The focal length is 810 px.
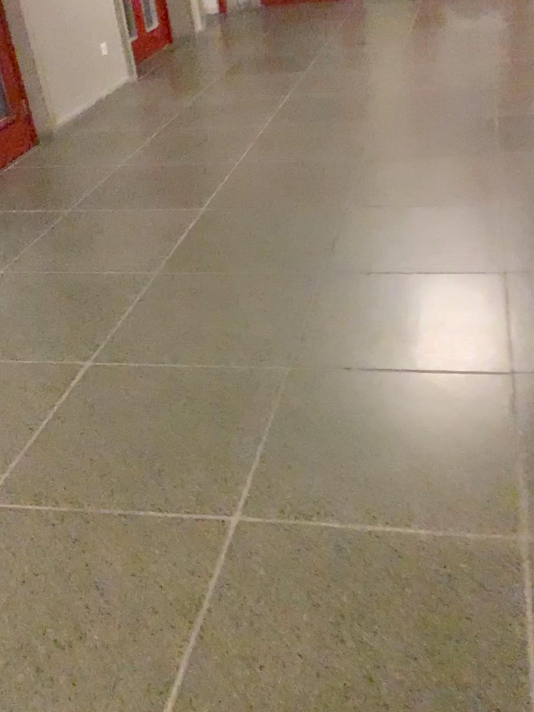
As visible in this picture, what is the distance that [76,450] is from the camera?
234cm

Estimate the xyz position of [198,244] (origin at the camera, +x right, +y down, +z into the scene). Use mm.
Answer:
(-295, -477, 3473)

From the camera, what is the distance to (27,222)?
3.98 m

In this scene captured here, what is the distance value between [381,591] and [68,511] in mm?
835

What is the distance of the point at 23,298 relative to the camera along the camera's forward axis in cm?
324

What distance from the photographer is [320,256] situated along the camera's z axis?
10.6 feet

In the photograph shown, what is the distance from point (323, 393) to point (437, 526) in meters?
0.64

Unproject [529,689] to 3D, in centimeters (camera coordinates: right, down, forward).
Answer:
(49, 62, 152)

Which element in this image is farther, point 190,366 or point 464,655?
point 190,366

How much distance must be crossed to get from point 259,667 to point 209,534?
1.33 feet

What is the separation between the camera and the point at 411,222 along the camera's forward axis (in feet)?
11.2

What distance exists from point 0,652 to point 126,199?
2711mm

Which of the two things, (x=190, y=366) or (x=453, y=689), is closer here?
(x=453, y=689)

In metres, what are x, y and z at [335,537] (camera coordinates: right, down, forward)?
(0.16, 0.43, 1.92)

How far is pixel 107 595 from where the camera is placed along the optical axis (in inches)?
73.2

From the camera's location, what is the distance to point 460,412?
2.27m

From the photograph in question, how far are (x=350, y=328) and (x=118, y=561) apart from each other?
116 cm

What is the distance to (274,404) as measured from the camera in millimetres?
2412

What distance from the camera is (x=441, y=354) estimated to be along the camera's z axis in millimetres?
2524

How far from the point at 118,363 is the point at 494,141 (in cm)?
251
